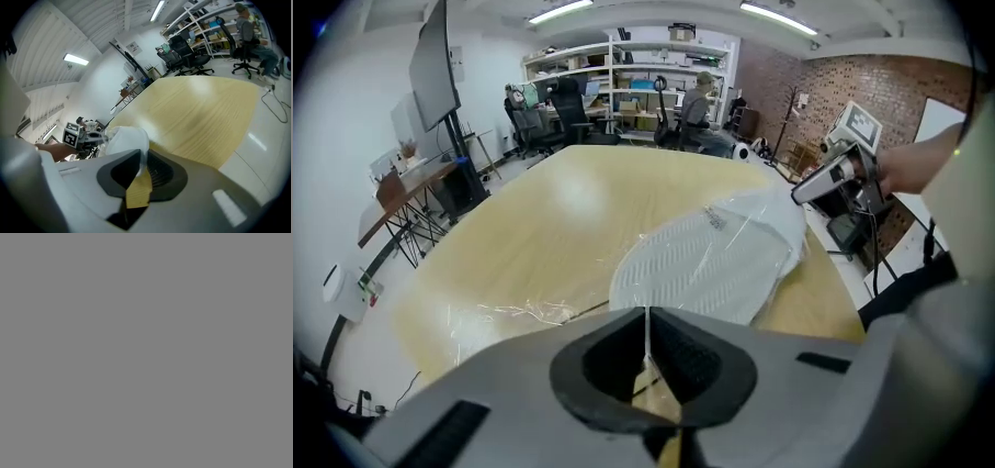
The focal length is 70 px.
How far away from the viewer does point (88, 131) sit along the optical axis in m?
0.278

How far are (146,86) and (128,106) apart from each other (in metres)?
2.062

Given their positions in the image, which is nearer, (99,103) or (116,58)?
(116,58)

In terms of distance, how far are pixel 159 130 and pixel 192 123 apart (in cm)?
8.4

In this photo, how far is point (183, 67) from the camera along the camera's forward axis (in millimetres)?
1708

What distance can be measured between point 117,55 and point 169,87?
354.2 cm

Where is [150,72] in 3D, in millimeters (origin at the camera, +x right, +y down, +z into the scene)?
(231, -1963, 2796)

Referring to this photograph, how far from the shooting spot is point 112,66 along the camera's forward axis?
2.523 m

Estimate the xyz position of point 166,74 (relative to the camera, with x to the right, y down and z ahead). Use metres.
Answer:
(1.078, -2.071, 3.069)

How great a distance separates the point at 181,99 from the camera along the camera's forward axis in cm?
19.9

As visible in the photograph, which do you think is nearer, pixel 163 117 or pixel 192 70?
pixel 163 117

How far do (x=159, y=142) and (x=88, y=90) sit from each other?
12.986 feet

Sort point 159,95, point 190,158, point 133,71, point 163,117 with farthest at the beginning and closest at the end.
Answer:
point 133,71, point 159,95, point 163,117, point 190,158

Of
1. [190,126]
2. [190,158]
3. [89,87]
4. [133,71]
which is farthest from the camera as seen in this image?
[89,87]

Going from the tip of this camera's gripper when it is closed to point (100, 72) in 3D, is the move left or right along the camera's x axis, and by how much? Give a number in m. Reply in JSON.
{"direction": "left", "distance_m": 2.037}

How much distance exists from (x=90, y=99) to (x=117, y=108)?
4.934ft

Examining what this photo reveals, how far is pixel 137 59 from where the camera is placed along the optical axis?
8.225 feet

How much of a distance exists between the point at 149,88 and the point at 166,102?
0.320 meters

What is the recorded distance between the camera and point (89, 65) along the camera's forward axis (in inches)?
87.65

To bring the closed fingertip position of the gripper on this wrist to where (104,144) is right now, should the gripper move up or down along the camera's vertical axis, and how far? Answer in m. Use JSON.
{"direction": "down", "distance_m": 0.073}

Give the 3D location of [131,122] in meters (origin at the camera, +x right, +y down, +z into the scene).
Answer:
(-0.067, 0.031, 0.323)

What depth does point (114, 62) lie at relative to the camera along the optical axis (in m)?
2.472

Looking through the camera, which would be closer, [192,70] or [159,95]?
[159,95]

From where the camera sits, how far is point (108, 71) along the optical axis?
257.1 cm

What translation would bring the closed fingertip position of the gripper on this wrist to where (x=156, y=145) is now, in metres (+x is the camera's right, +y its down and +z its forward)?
(0.034, 0.016, 0.048)

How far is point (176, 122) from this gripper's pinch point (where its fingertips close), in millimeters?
106

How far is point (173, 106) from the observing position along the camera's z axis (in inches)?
8.04
